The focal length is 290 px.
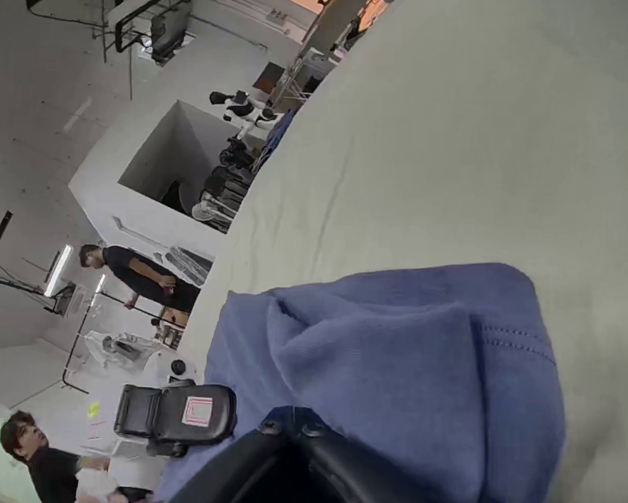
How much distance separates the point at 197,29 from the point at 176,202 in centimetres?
400.5

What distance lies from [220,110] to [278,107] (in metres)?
1.137

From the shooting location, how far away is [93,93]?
4.863 meters

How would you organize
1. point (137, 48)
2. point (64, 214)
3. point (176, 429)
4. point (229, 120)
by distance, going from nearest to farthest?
point (176, 429), point (229, 120), point (137, 48), point (64, 214)

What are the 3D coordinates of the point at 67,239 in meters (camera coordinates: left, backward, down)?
(5.711, -5.248, -0.449)

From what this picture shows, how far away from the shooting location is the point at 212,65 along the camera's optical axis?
4886 mm

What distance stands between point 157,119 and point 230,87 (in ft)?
4.983

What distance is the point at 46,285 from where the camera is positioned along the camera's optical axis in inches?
191.91

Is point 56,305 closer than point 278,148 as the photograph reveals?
No

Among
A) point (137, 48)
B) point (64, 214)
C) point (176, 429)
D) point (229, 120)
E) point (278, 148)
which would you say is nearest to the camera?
point (176, 429)

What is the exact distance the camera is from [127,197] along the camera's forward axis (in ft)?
12.782

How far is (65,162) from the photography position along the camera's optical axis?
4.976m

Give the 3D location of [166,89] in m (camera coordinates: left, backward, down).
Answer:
(2.619, -4.457, -3.046)

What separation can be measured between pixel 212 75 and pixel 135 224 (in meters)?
3.182

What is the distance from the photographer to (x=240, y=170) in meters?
5.032

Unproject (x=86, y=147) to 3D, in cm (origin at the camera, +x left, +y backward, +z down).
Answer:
(518.3, -520.9, -259.2)

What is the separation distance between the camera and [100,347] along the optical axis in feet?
5.475

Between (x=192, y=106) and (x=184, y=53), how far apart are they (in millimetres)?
1481

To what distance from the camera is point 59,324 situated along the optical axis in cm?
510.8

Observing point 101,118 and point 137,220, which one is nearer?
point 137,220

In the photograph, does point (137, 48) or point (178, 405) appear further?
point (137, 48)

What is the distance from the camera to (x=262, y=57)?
532.3 centimetres

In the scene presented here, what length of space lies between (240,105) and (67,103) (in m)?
4.649
